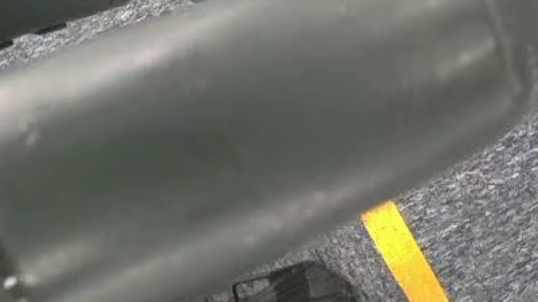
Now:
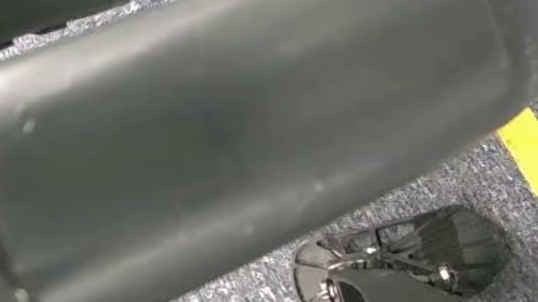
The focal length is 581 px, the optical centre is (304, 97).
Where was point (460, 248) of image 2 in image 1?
out of view
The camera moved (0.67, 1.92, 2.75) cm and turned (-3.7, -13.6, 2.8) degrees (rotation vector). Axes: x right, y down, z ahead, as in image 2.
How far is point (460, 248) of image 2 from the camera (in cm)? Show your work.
In image 1: out of view, so can't triangulate
Depth by eye ≈ 43.5 cm
